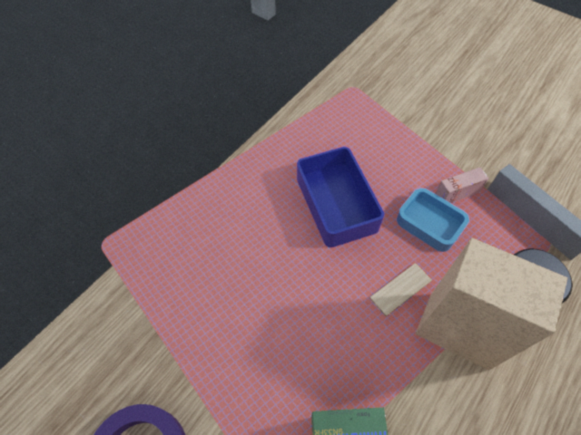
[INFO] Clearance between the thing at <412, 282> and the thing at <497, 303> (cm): 1.3 cm
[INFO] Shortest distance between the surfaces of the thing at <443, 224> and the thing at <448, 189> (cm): 0.5 cm
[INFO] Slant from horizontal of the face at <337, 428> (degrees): 0°
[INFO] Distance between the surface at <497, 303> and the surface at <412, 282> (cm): 18.9 cm
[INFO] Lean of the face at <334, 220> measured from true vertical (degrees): 90°
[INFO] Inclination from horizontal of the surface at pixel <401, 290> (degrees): 0°
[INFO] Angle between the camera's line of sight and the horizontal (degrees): 59°
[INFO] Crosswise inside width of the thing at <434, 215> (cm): 5.4 cm
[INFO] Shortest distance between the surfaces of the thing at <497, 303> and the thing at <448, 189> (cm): 15.0 cm
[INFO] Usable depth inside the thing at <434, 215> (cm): 1.9 cm
